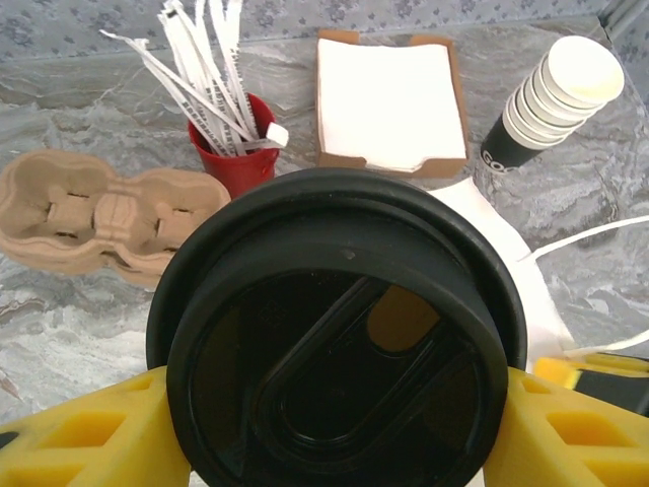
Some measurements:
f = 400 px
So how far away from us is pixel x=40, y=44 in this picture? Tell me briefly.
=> From the viewpoint of this photo, pixel x=40, y=44 is 0.572 metres away.
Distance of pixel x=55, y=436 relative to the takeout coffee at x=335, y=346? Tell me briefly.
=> The estimated distance from pixel x=55, y=436 to the takeout coffee at x=335, y=346 is 0.051 metres.
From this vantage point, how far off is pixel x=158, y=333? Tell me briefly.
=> The estimated depth of pixel x=158, y=333 from the camera is 0.090 metres.
